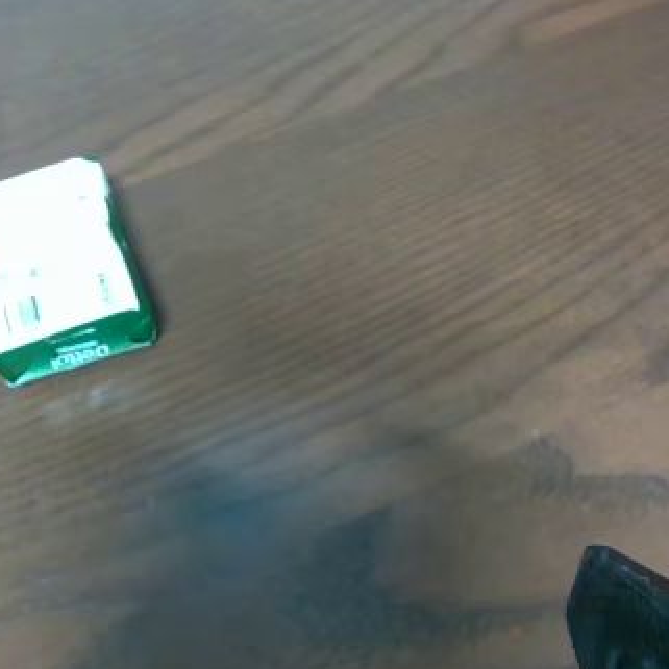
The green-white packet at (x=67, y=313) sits 15.8 centimeters from the gripper's fingertips.
